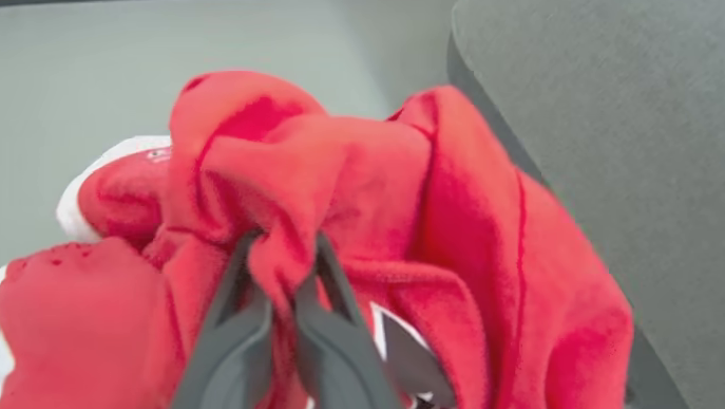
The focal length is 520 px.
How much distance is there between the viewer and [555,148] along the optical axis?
0.49 metres

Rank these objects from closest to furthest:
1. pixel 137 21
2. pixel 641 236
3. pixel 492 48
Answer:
1. pixel 641 236
2. pixel 492 48
3. pixel 137 21

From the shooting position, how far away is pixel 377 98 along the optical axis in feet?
2.13

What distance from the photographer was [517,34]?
0.50 metres

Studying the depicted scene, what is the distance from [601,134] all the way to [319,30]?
1.267 ft

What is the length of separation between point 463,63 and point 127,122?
1.179 feet

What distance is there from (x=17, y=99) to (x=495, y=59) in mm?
484

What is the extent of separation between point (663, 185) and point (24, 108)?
1.875 feet

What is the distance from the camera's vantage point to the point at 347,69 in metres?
0.66

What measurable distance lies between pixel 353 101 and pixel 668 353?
1.301 ft

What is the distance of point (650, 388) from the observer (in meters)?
0.47

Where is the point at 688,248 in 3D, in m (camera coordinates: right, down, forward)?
(0.231, 0.032, 0.407)

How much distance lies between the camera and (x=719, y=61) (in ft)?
1.23

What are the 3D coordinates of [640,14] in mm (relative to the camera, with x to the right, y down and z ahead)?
(200, -139, 407)

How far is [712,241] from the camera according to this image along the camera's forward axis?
0.39m

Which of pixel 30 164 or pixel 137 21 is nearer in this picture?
pixel 30 164

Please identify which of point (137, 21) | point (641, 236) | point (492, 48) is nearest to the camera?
point (641, 236)

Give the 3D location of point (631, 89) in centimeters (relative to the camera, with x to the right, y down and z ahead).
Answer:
(19.8, -8.6, 41.8)

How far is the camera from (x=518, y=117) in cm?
51.5

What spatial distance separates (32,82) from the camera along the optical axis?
49.6 centimetres
